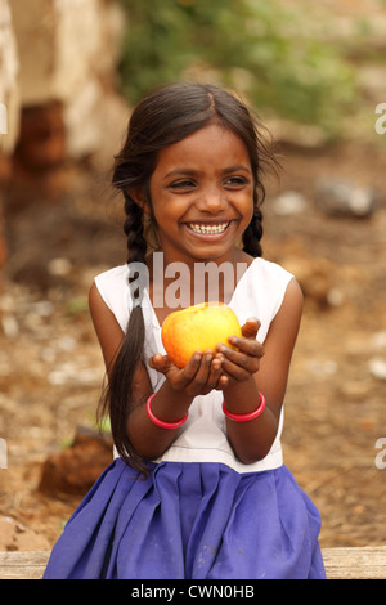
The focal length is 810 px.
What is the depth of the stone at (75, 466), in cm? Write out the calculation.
Edges: (101, 430), (48, 495)
Real size ≈ 31.8 cm
Apparent size = √((101 - 48)² + (495 - 430)²) = 84 px
Depth = focal length × real size / apparent size = 810 × 31.8 / 84 = 306.6 cm
